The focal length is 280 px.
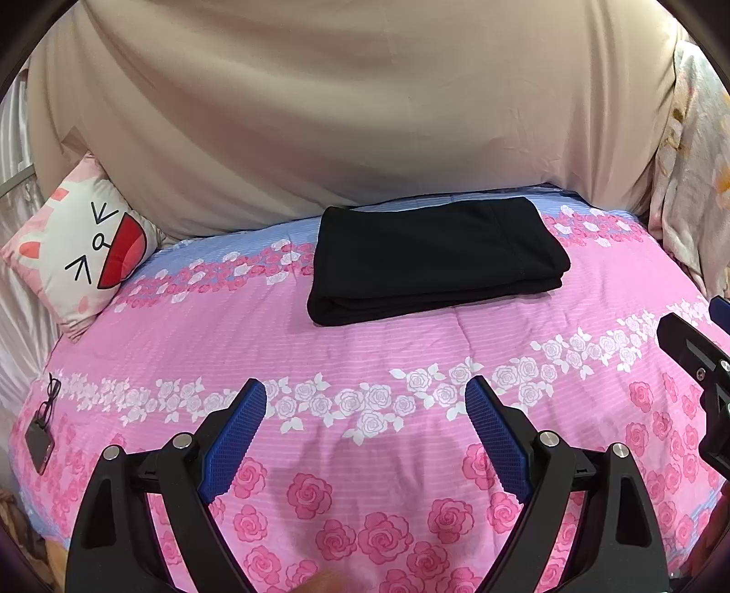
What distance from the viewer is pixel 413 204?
20.77 inches

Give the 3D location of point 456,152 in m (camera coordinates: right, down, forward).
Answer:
(0.156, -0.269, 0.429)

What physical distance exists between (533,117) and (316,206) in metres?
0.455

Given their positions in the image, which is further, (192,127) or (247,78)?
(192,127)

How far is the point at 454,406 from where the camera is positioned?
22.2cm

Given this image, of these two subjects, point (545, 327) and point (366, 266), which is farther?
point (366, 266)

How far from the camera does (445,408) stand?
22.2 cm

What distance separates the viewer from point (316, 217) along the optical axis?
560 mm

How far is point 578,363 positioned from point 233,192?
0.618m

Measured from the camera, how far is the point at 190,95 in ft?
0.989

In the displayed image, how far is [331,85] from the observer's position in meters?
0.322

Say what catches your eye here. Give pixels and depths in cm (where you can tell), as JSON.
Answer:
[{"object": "beige sheet", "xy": [356, 105], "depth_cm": 35.0}, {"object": "pink rose-patterned bed", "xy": [365, 356], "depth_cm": 28.2}, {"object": "cord", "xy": [47, 410]}, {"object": "cartoon-face pillow", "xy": [78, 256]}]

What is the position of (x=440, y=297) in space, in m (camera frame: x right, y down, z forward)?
(0.084, -0.008, 0.317)

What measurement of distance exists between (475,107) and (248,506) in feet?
1.941

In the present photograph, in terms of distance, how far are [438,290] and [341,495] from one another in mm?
231

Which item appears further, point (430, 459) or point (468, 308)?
point (468, 308)

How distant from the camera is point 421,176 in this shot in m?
0.477

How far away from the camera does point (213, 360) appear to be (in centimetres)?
30.3
